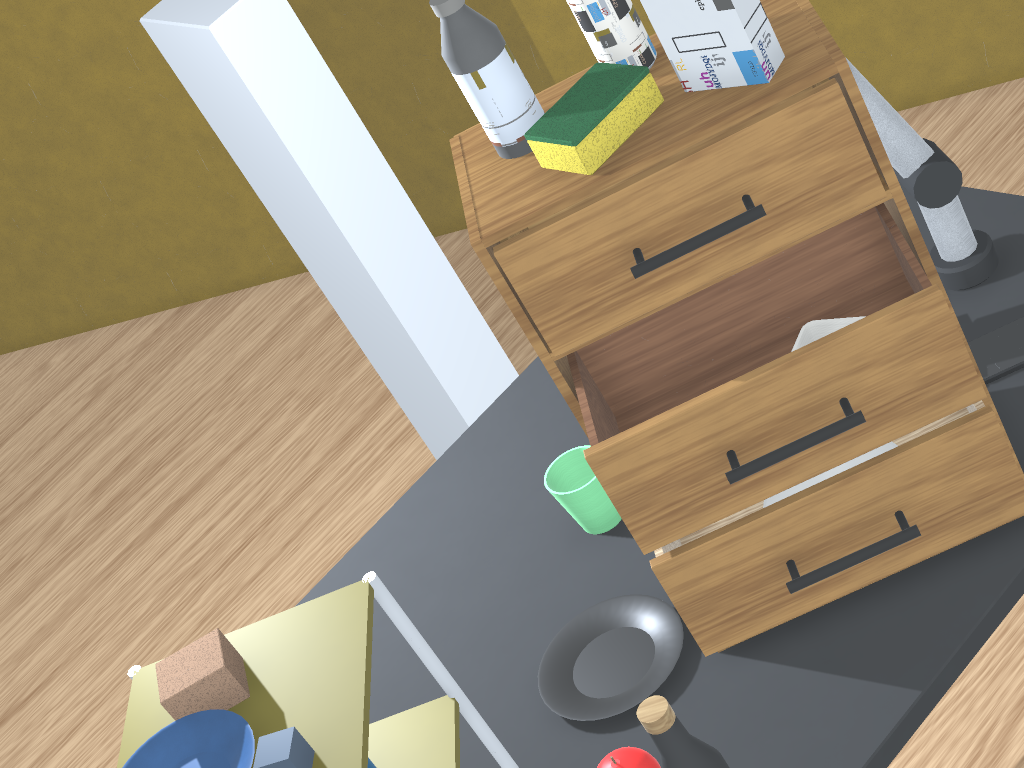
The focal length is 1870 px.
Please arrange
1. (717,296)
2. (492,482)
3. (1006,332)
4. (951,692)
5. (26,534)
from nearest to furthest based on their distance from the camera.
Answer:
(717,296) < (1006,332) < (492,482) < (951,692) < (26,534)

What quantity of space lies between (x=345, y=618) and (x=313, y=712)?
109 millimetres

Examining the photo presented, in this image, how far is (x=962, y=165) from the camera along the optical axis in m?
4.071

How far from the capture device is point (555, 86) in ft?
5.986

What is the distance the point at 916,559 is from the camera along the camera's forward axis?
173.7 cm

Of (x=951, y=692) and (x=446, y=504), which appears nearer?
(x=446, y=504)

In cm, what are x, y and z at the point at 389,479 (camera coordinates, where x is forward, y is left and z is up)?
(419.2, 27.5, -21.4)

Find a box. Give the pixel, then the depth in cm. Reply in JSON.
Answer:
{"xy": [202, 677], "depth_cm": 168.4}

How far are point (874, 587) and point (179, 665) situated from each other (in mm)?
729

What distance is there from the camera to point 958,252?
222.8 centimetres

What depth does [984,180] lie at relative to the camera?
3.995 m

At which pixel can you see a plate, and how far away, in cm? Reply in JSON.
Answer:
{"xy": [610, 657], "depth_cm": 205.5}

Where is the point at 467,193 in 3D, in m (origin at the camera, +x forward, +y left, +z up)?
(1.746, 0.042, 0.178)

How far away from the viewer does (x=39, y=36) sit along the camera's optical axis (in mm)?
4736

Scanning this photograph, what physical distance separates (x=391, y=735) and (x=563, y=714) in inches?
9.33

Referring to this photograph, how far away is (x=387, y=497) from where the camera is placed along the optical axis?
4145 mm

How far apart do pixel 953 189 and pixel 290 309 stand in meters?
3.024

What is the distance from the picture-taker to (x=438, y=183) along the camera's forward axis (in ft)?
15.698

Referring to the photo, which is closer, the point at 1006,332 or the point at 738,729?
the point at 738,729
